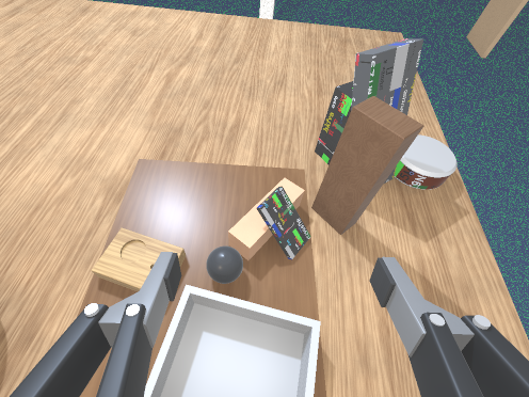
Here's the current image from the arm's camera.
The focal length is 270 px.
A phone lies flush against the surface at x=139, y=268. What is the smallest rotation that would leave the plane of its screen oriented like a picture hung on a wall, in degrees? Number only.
89
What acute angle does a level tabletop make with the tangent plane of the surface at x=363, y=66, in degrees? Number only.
90
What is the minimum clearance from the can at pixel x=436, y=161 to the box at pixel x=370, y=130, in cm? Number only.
11
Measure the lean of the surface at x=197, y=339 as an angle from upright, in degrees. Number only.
90
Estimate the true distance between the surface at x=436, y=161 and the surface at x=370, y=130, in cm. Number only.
21
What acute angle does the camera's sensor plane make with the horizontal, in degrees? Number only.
37
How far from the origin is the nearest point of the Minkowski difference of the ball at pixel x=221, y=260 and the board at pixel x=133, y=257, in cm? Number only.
3
